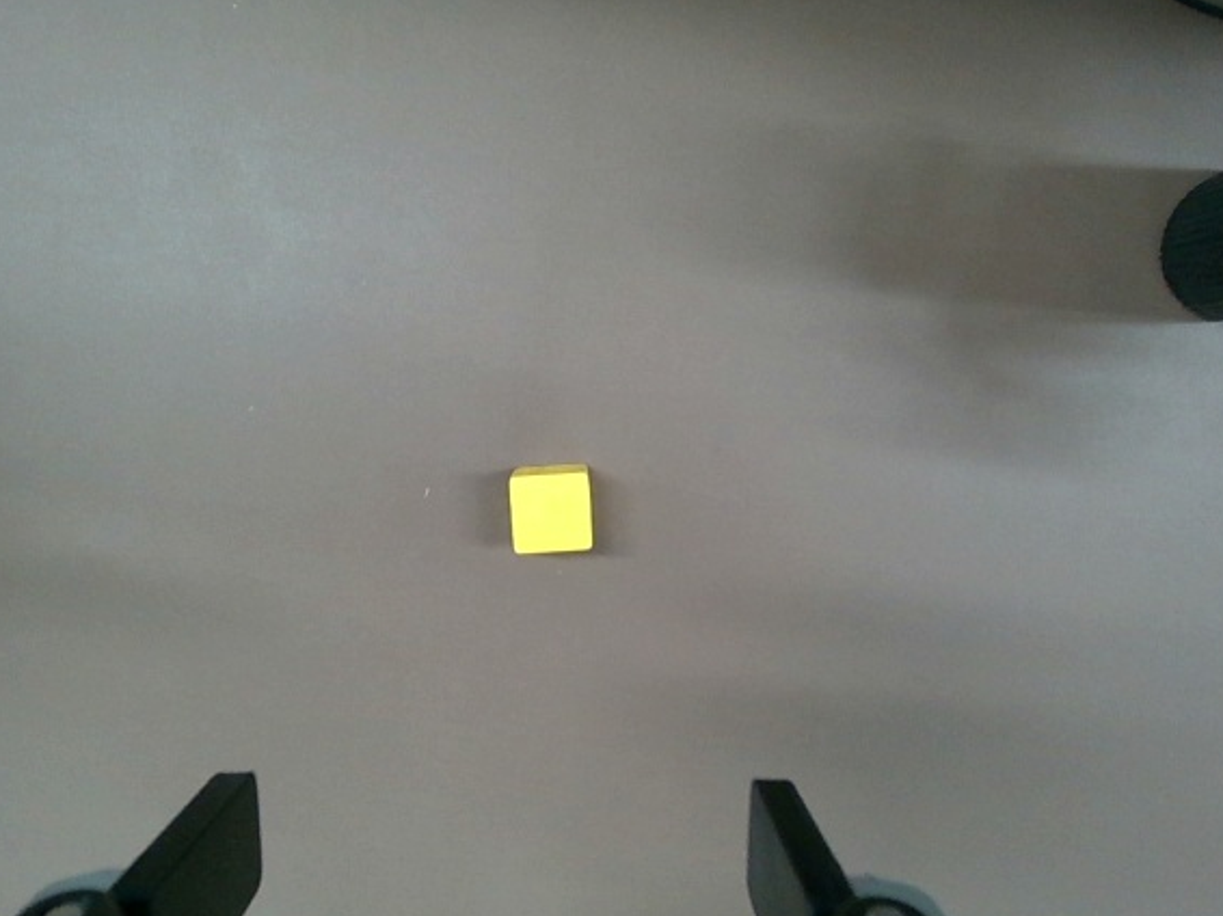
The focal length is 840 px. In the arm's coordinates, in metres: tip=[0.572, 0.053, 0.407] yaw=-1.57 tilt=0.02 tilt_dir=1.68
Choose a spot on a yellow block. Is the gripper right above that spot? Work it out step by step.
Yellow block: pixel (549, 497)
Where the gripper would land: (556, 523)
Error right in the image ≈ -0.004 m
Error up in the image ≈ 0.017 m
Image right, in the arm's axes = (cos(yaw), sin(yaw)) = (cos(-1.57), sin(-1.57)) = (0.001, -1.000)
Image up, in the arm's axes = (-sin(yaw), cos(yaw)) = (1.000, 0.001)
Move = error right · image right + error up · image up = -0.004 · (0.001, -1.000) + 0.017 · (1.000, 0.001) = (0.017, 0.004) m
Target = tip + move = (0.572, 0.053) + (0.017, 0.004) = (0.589, 0.057) m
Distance to move = √(0.017² + 0.004²) = 0.017 m
Lined up (within 0.02 m)? 0.017 < 0.02, so yes
